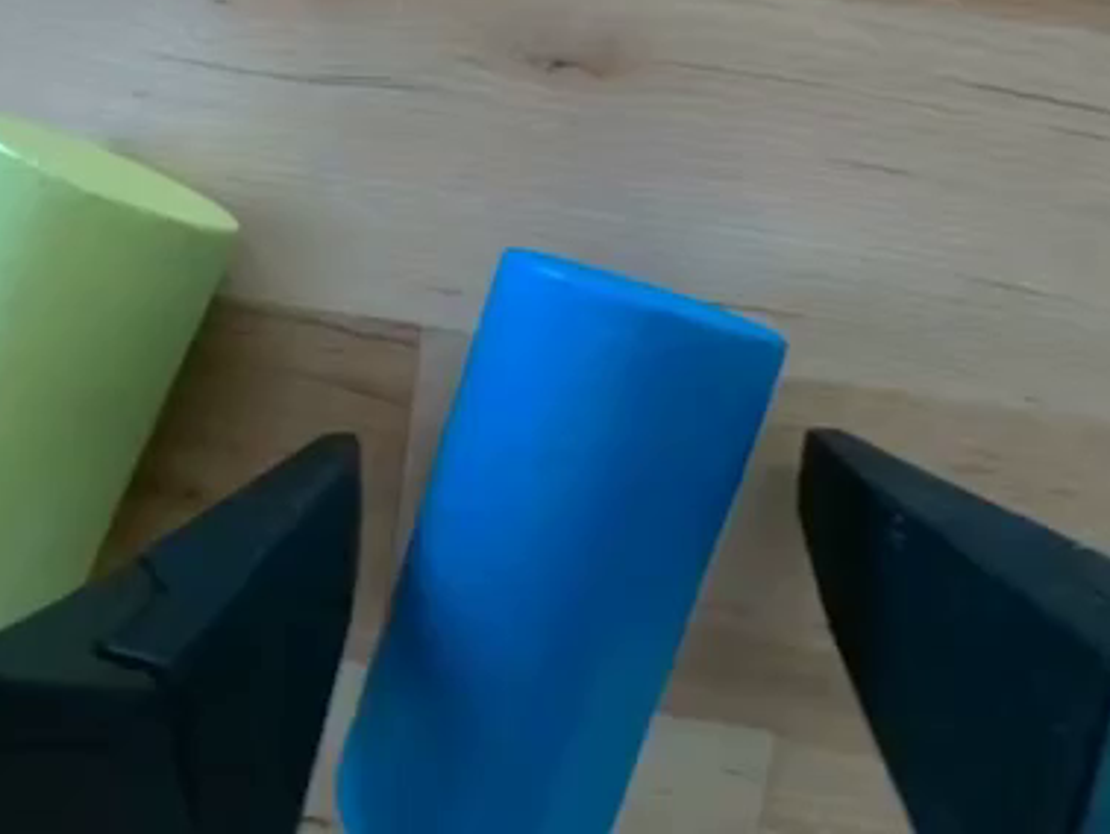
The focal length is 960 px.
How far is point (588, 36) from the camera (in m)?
0.111
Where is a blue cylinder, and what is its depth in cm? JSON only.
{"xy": [618, 383], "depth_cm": 8.3}
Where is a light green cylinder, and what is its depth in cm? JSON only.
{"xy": [57, 286], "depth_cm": 9.7}
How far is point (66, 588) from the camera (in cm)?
10.8
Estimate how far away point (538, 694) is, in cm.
8.7
